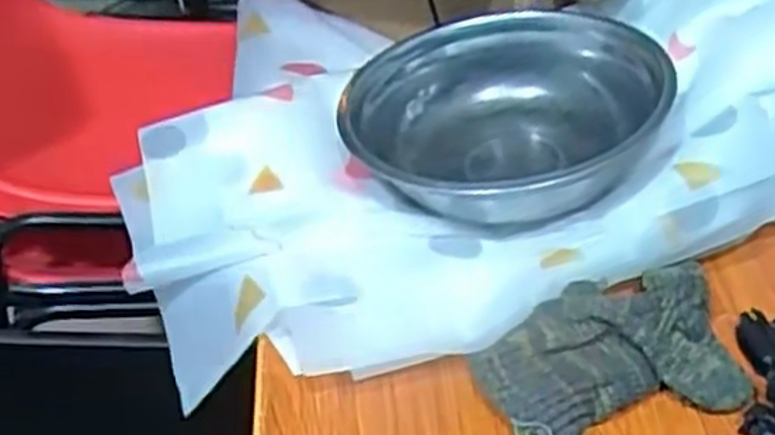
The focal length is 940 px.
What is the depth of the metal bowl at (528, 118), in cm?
62.6
